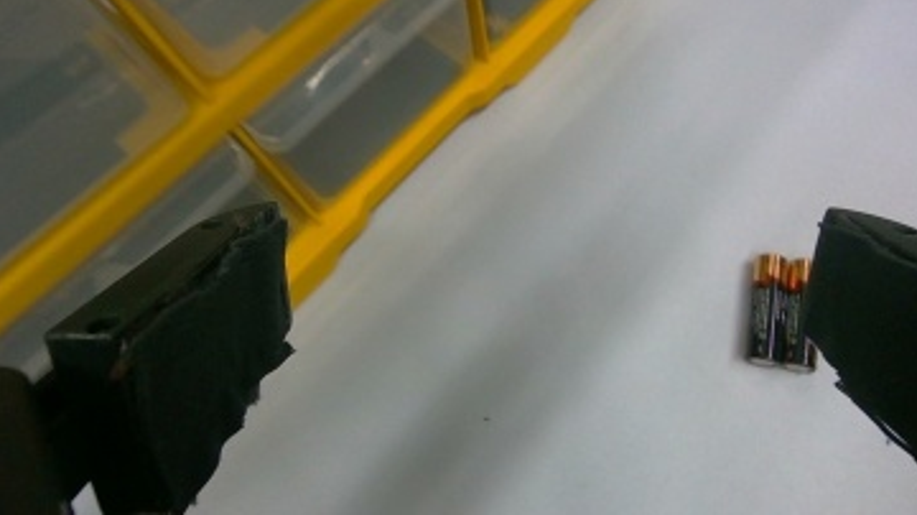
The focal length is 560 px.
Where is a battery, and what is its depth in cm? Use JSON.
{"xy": [770, 266], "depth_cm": 24.7}
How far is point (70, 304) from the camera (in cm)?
17.5
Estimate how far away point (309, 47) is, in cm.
19.1
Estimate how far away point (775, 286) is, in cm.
24.4
